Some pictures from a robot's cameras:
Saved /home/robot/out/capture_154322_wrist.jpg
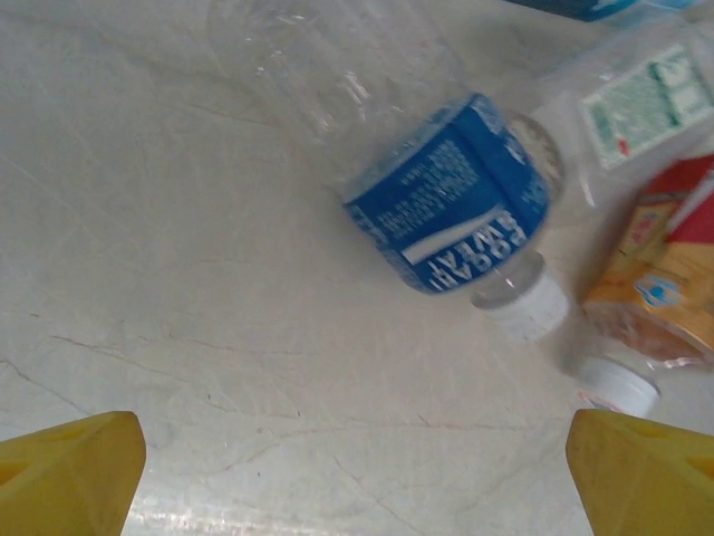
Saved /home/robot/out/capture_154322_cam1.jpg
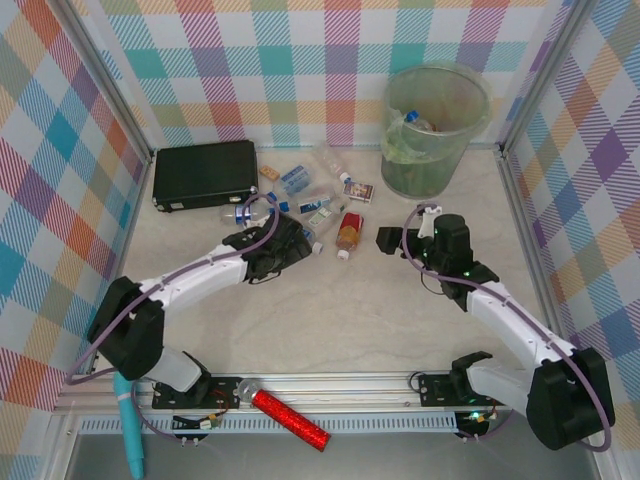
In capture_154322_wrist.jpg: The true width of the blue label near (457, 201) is 2 inches.
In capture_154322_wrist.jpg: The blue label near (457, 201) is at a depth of 5 inches.
